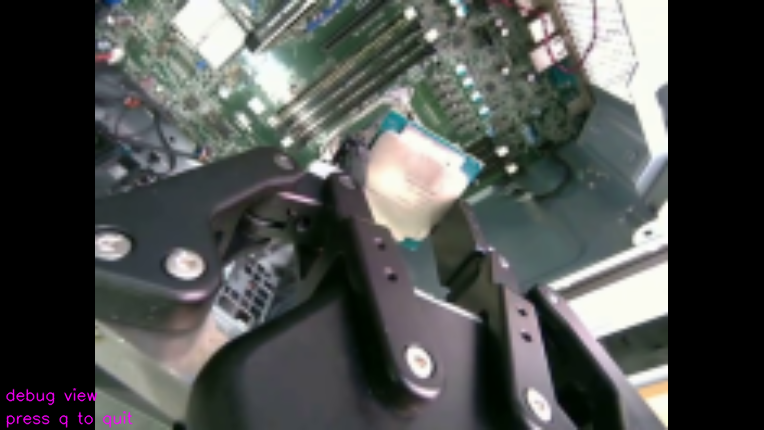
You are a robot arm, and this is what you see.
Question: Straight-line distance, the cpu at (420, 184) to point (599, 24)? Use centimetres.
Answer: 14.5

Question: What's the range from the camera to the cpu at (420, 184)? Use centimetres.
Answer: 15.0

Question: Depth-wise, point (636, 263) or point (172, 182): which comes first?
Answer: point (172, 182)

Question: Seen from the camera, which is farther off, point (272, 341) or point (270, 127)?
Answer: point (270, 127)

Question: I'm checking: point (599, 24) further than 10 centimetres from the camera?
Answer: Yes

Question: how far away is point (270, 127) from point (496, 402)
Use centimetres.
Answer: 30.2

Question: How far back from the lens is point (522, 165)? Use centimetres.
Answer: 33.3

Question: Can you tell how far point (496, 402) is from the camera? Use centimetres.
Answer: 7.2

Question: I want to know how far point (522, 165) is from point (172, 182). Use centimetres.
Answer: 31.3

